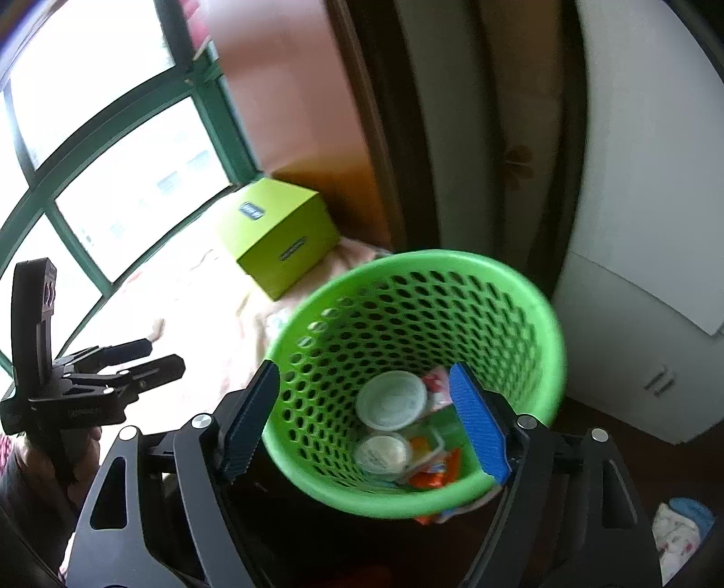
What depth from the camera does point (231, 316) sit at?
0.382 metres

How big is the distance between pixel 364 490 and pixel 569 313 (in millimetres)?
526

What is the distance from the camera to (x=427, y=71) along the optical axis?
0.848ft

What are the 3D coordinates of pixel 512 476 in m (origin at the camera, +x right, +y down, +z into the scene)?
(0.041, 0.050, 0.056)

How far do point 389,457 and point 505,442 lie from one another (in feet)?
0.925

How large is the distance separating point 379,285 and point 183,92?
873 mm

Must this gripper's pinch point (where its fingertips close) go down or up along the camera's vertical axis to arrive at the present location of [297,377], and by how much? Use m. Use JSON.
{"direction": "down", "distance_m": 0.056}

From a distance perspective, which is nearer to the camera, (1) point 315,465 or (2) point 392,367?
(1) point 315,465

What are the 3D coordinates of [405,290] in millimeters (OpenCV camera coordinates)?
(49, -3, 338)

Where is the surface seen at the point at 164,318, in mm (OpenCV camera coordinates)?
(-391, 51, 439)

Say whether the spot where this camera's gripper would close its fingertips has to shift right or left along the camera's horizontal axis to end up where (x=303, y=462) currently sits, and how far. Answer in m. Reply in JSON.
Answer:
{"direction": "left", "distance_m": 0.048}

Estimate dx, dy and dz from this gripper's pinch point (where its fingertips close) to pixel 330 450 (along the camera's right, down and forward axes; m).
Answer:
(-0.038, 0.134, 0.136)

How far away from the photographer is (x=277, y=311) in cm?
36.3

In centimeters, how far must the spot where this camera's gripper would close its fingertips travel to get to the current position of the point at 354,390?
26.8

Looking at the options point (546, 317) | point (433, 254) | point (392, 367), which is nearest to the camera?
point (546, 317)

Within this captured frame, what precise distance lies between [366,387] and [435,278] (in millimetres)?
178

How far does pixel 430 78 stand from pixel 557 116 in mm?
260

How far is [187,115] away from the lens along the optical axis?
63.4 centimetres

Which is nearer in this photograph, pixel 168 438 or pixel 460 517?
pixel 168 438

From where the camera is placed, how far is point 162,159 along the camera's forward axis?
650 millimetres

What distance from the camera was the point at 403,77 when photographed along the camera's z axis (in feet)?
0.777

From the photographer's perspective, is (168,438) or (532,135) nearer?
(168,438)

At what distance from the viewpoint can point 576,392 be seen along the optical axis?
22.77 inches

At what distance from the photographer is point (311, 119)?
289 millimetres

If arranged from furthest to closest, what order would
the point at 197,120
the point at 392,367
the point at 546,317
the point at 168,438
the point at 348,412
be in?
the point at 197,120 > the point at 392,367 > the point at 348,412 > the point at 546,317 > the point at 168,438

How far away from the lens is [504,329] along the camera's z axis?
27.3cm

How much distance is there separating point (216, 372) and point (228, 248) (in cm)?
16.6
